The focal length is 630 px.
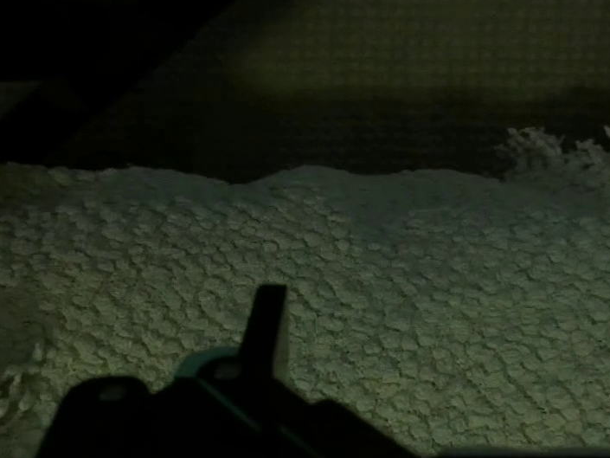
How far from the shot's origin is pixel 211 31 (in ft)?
2.985

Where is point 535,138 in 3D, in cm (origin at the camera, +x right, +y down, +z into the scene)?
(23.2, -9.2, 63.1)

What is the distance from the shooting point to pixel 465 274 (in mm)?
397

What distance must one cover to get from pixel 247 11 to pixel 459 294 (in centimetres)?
64.2

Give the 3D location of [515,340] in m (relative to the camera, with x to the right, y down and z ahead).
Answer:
(0.122, 0.065, 0.361)

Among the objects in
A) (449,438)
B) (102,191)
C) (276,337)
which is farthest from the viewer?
(102,191)

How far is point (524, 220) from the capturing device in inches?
16.92

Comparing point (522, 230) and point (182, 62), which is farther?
point (182, 62)

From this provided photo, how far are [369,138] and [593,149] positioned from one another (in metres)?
0.415

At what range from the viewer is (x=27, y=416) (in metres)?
0.361

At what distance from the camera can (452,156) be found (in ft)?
3.040

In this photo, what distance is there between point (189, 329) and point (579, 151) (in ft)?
1.300

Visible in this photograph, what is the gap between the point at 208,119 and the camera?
3.088ft

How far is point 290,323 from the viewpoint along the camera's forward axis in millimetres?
384

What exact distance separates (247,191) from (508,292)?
0.216m

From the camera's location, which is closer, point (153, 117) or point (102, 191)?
point (102, 191)

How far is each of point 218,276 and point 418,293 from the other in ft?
0.421

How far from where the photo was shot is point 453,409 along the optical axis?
0.342m

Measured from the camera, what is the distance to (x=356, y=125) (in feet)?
3.040

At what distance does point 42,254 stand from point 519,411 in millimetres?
317

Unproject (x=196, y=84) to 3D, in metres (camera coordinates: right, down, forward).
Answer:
(-0.156, -0.209, 0.930)

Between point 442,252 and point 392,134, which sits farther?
point 392,134

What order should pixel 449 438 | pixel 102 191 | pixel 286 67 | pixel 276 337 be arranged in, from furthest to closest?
pixel 286 67, pixel 102 191, pixel 449 438, pixel 276 337
